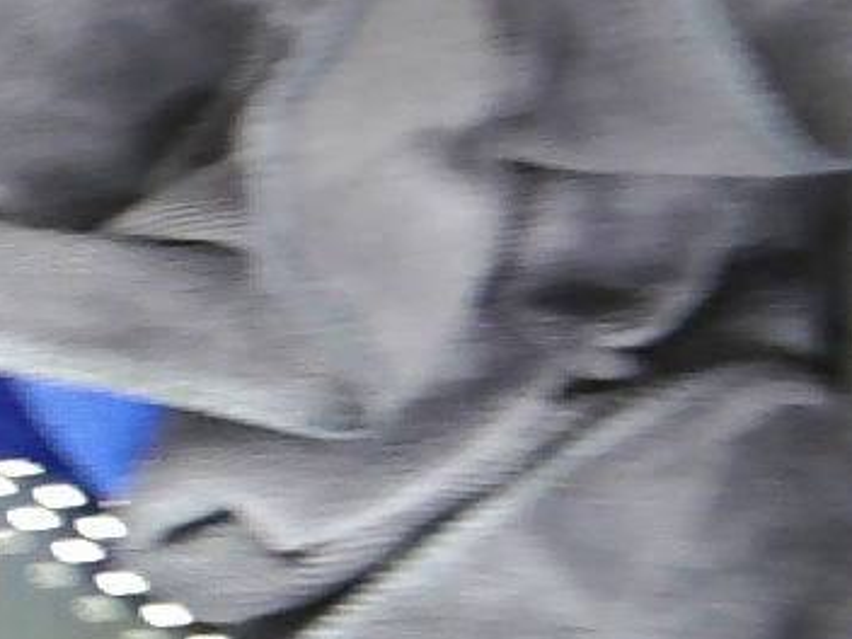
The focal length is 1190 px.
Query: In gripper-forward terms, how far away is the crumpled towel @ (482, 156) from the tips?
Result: Approximately 85 mm
